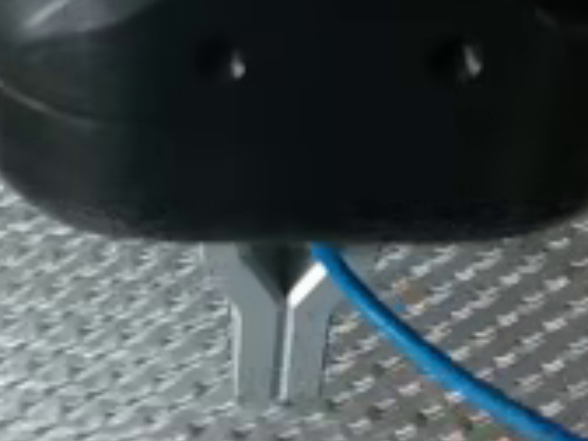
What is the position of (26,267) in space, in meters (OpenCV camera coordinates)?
(-0.133, 0.023, 0.519)

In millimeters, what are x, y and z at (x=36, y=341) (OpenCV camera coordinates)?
(-124, 58, 501)

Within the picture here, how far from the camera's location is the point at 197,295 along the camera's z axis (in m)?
0.507

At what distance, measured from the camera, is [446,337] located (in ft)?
1.605

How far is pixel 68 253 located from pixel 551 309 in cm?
23.1

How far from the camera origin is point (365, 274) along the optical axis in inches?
19.94

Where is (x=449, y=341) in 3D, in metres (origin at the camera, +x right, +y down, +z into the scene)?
(0.070, 0.055, 0.488)

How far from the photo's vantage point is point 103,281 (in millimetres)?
513

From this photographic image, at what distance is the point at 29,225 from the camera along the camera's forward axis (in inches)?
20.89

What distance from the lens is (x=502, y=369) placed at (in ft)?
1.577

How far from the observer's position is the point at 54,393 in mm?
488

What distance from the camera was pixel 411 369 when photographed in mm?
483

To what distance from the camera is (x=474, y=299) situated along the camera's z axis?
49.7 cm
